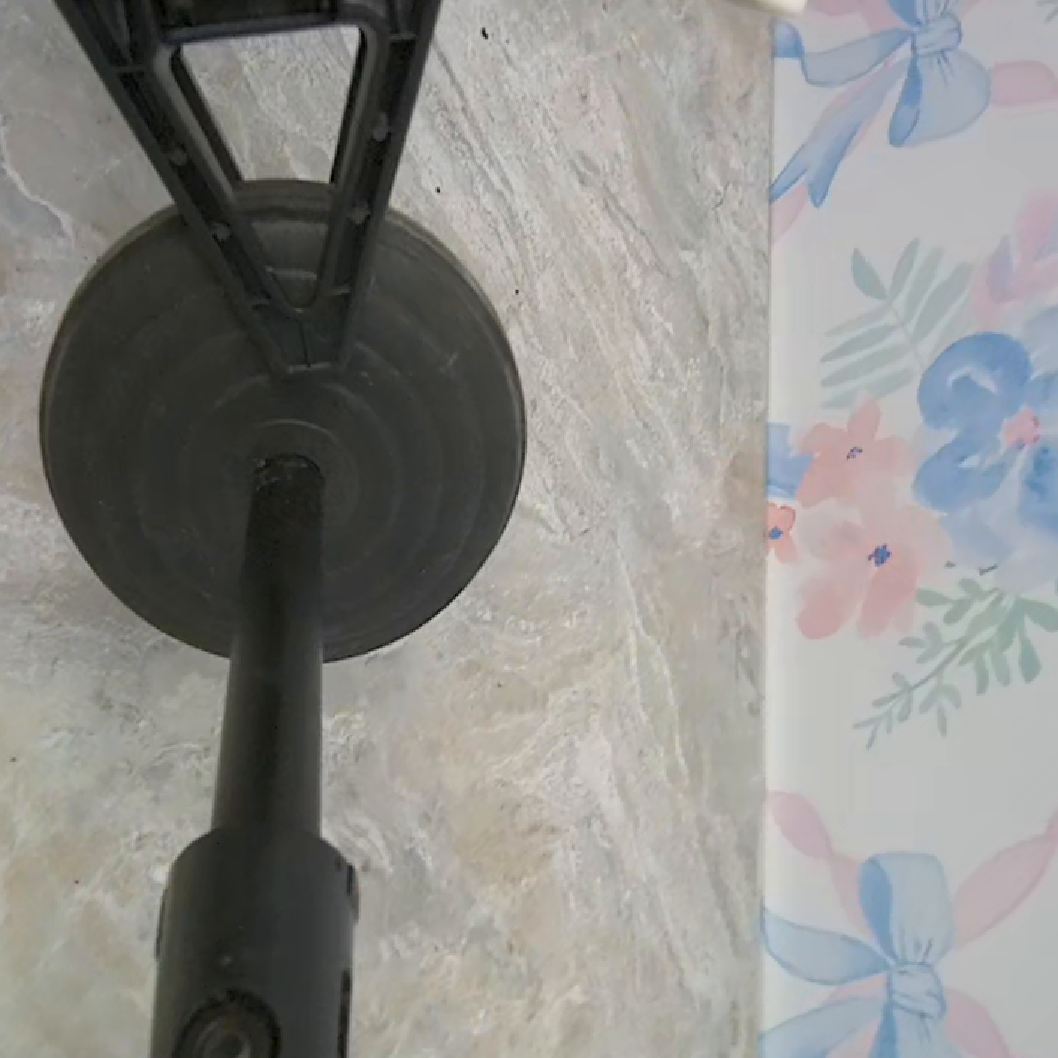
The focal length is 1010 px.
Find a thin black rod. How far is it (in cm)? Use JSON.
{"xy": [270, 762], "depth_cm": 15.4}
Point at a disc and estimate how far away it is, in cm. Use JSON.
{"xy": [160, 418], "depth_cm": 22.1}
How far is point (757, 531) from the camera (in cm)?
64.3
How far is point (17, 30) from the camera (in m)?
0.310
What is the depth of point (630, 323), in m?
0.552
